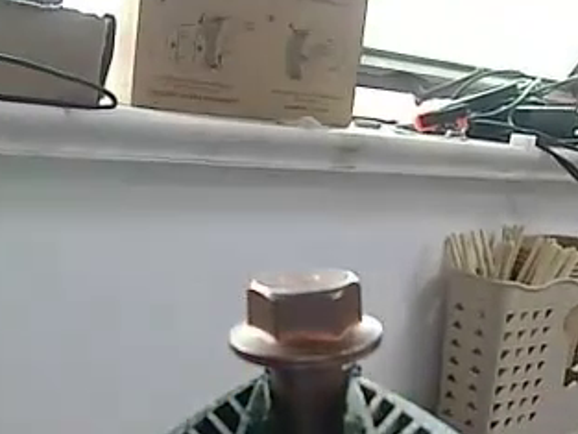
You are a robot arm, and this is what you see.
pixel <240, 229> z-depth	57 centimeters
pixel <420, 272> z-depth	67 centimeters
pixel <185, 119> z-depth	51 centimeters
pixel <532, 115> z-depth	69 centimeters
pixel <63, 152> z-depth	47 centimeters
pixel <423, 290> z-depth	68 centimeters
